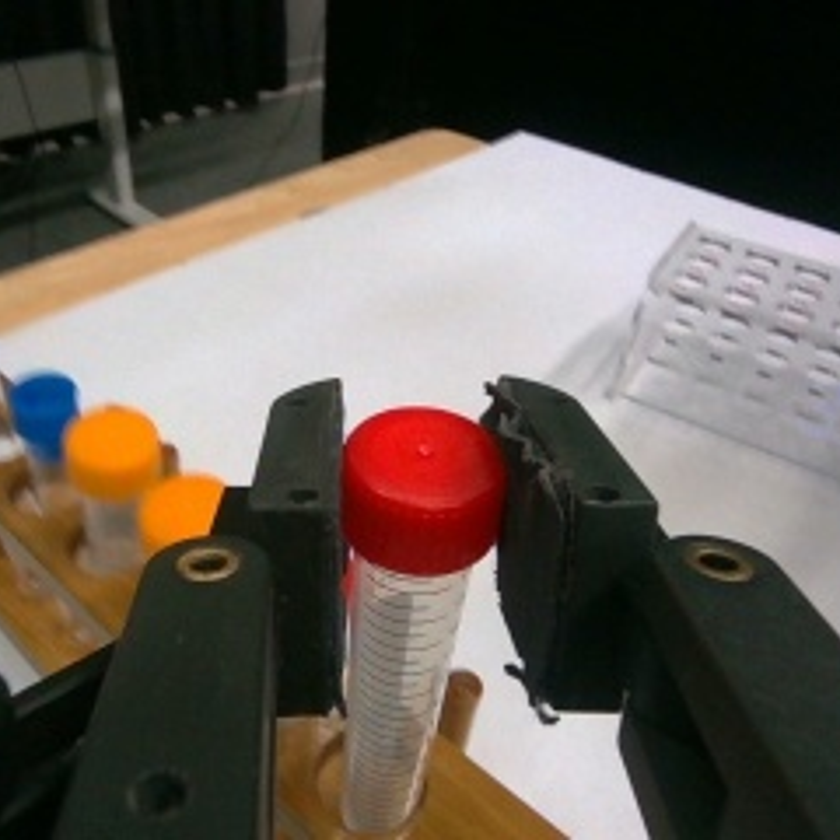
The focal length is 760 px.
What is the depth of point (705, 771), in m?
0.067
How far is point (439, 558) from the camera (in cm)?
9.0
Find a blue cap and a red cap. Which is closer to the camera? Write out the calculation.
Blue cap: at (43, 393), depth ≈ 19.0 cm
Red cap: at (421, 470), depth ≈ 9.1 cm
Depths: 9.1 < 19.0
Closer to the camera: red cap
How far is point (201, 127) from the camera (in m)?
2.475
